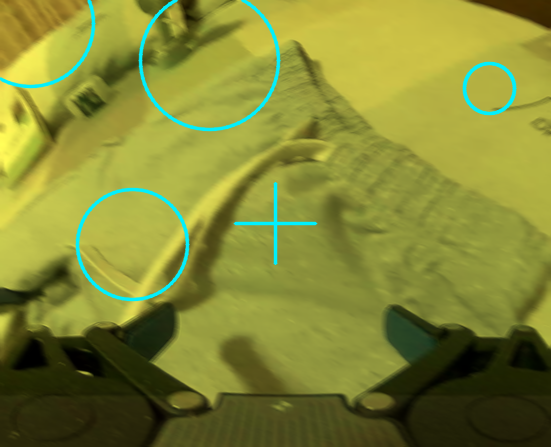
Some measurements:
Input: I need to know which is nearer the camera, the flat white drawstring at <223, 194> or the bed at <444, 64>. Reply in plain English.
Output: Of the flat white drawstring at <223, 194> and the bed at <444, 64>, nearest the camera position is the flat white drawstring.
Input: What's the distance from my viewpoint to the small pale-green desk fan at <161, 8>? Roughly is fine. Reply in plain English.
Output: The z-distance from the camera to the small pale-green desk fan at <161, 8> is 0.42m.
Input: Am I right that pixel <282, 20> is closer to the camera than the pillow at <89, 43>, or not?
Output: Yes
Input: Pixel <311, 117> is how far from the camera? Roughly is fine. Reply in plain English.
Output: Measured from the camera, pixel <311, 117> is 0.22m away.
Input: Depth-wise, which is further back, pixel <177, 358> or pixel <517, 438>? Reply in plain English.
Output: Of pixel <177, 358> and pixel <517, 438>, the more remote from the camera is pixel <177, 358>.
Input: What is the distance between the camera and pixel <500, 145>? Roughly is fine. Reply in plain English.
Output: Measured from the camera, pixel <500, 145> is 0.17m away.
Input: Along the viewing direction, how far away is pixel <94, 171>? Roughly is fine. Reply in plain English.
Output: The depth of pixel <94, 171> is 0.36m.
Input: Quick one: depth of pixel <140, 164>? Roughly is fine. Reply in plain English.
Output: Along the camera's viewing axis, pixel <140, 164> is 0.32m out.
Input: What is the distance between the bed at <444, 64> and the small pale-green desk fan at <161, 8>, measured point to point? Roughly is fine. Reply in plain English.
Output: From the bed at <444, 64> to the small pale-green desk fan at <161, 8> it is 0.44m.
